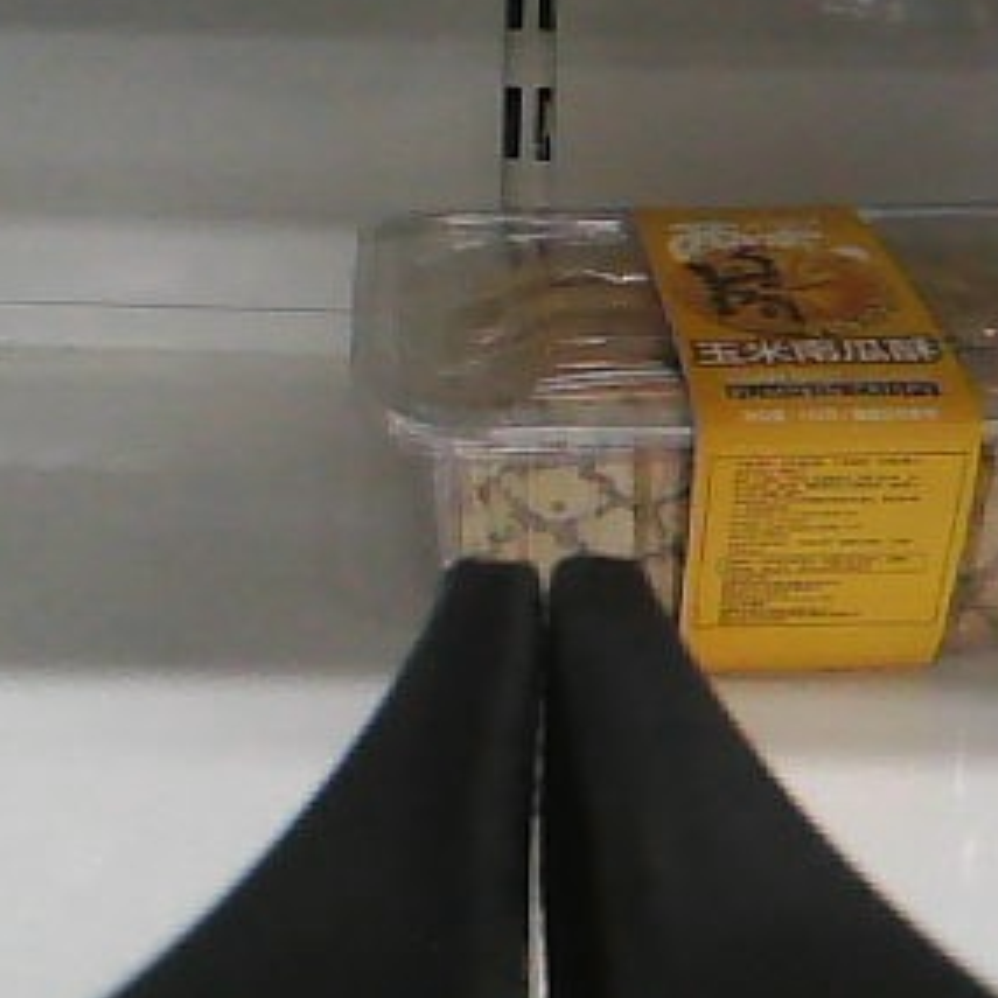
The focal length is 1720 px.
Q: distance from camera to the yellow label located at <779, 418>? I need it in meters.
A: 0.433 meters
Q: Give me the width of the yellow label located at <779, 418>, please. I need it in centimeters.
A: 7.4 centimeters
